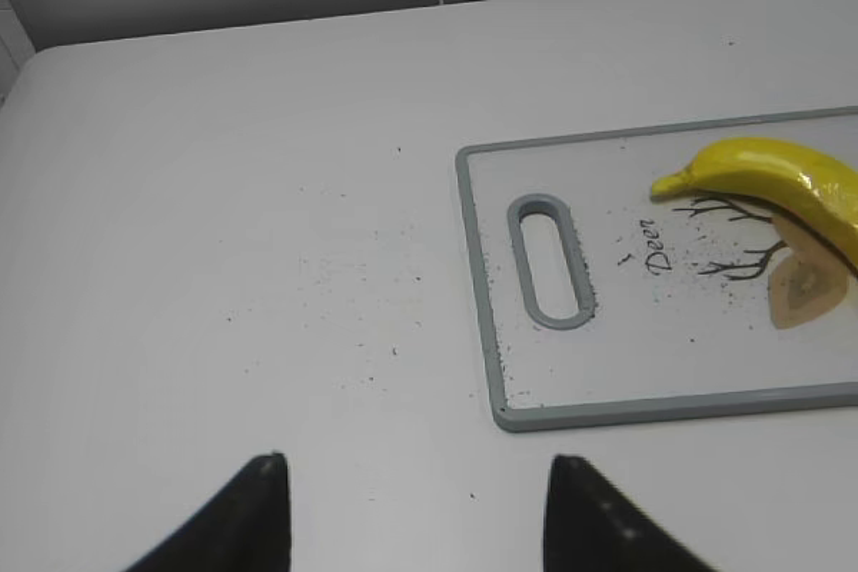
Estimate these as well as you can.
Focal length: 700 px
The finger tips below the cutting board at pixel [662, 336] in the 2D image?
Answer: Yes.
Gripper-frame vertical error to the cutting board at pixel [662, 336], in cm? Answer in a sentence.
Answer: In the gripper frame, the vertical correction needed to align with the cutting board at pixel [662, 336] is 7.1 centimeters down.
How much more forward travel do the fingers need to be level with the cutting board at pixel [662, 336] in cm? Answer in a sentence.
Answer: The fingertips would draw even with the cutting board after a forward move of 26.1 centimeters.
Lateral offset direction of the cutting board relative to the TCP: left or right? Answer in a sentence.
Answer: Measured against the claw, the cutting board lies right.
